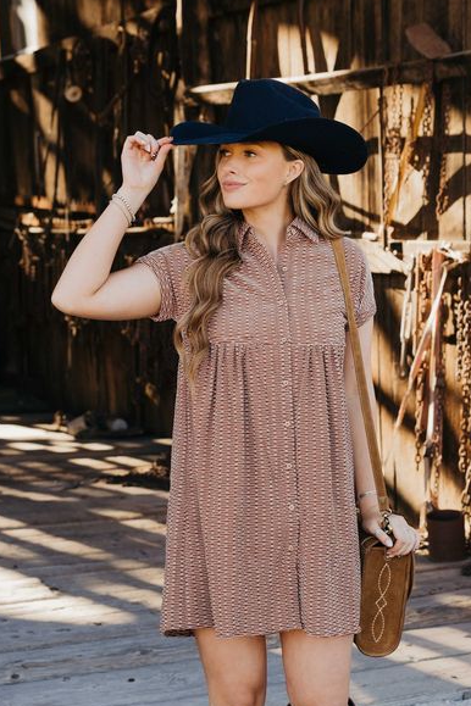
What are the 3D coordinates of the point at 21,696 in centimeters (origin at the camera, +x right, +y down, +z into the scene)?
(-71, 114, 438)

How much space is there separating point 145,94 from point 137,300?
23.5ft

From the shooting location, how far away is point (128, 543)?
6.59 m

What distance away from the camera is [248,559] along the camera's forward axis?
2.71 meters

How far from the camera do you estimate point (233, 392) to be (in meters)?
2.70

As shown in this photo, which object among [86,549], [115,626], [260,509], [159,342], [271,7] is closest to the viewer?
[260,509]

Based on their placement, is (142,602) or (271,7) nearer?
(142,602)

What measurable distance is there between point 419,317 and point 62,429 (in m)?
4.62

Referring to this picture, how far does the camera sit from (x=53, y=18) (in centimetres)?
1130

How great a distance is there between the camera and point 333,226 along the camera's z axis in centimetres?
286

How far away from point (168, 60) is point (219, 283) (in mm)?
6885

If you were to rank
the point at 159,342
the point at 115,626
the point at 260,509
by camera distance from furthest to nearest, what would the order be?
the point at 159,342 → the point at 115,626 → the point at 260,509

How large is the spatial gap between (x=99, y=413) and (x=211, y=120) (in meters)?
3.17

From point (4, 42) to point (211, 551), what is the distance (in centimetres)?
1051

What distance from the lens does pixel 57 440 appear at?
996 centimetres

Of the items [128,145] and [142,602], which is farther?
[142,602]

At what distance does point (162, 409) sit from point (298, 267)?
697cm

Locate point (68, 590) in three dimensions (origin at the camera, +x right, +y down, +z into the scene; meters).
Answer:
(-0.72, 1.02, 5.72)

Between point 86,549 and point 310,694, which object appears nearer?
point 310,694

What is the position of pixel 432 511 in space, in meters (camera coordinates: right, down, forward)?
(0.94, 0.76, 6.38)

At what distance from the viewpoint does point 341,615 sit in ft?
8.91

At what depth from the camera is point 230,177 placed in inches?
109

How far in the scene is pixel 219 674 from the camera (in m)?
2.76
